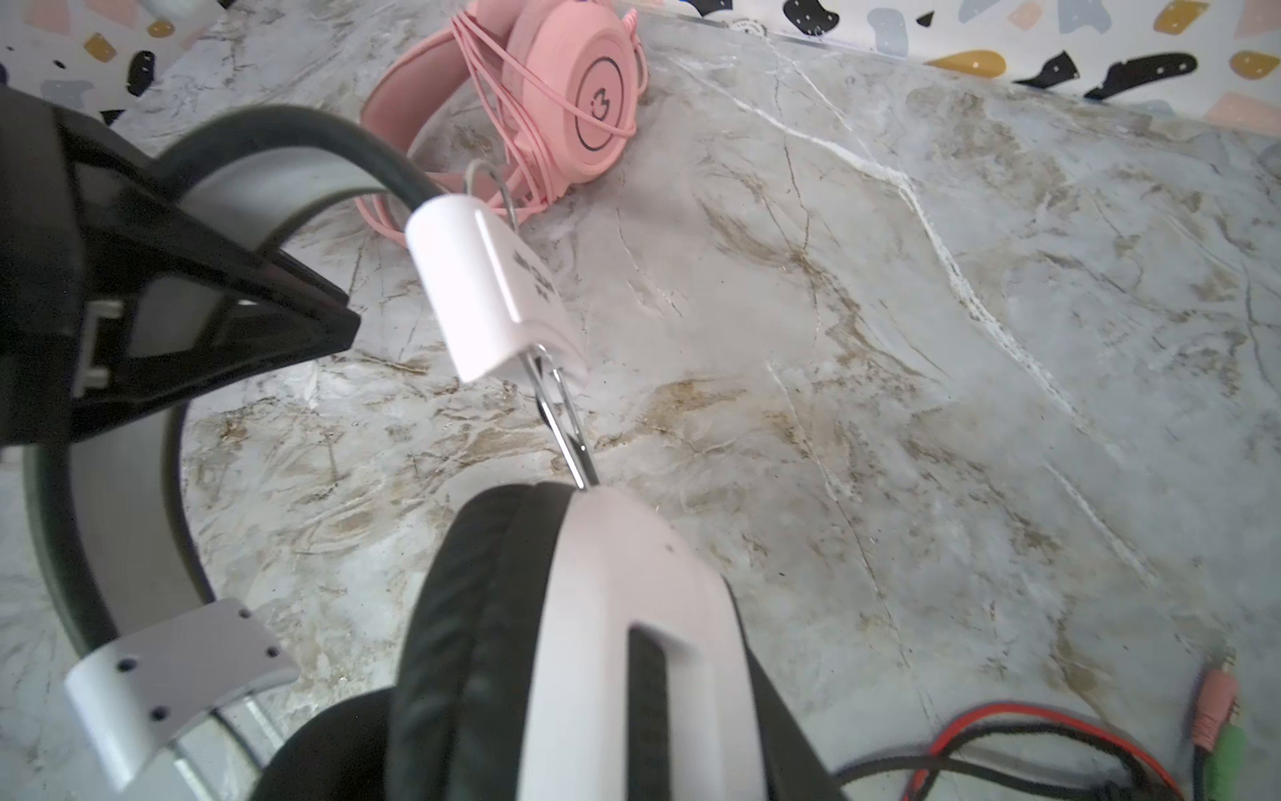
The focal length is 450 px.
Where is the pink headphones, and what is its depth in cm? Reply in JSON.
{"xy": [562, 79], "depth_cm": 27.1}
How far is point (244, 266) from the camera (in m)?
0.132
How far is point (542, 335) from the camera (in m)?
0.096
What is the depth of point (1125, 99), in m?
0.353
